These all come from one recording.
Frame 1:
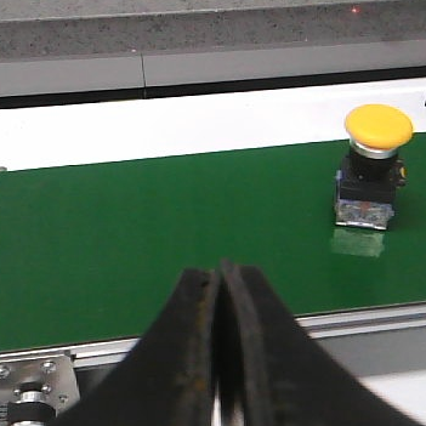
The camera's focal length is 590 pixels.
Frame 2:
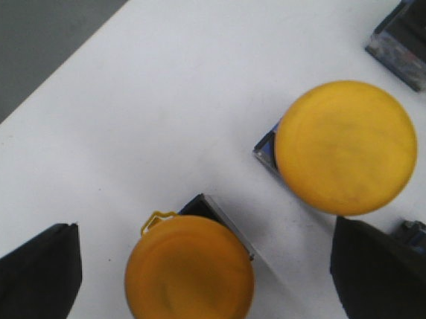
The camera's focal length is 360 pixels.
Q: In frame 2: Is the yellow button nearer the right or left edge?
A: right
